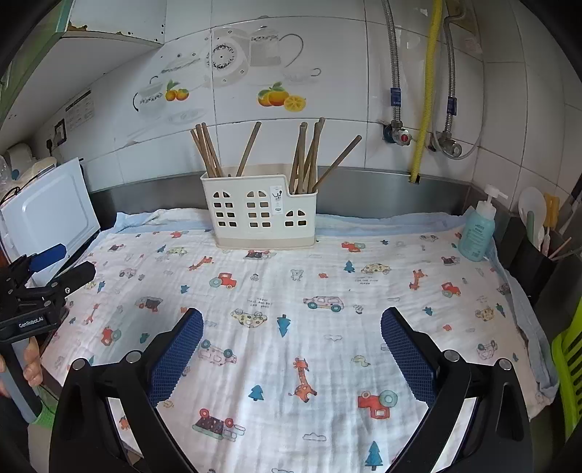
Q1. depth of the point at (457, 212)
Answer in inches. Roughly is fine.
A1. 19 inches

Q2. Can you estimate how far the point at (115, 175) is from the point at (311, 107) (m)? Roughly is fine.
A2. 0.58 metres

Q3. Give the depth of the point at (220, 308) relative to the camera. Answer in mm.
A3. 299 millimetres

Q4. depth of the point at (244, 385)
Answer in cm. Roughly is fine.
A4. 21 centimetres

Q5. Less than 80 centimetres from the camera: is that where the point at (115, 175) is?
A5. yes

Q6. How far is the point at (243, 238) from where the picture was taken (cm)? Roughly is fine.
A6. 40 centimetres

